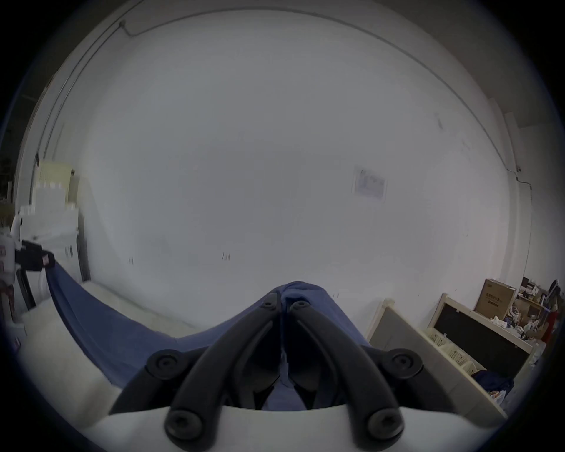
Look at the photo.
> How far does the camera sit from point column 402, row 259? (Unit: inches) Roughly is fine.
Roughly 34 in from the viewpoint.
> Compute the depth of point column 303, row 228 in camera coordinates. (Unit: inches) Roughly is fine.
31 in.
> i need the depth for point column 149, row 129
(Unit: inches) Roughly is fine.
About 26 in.
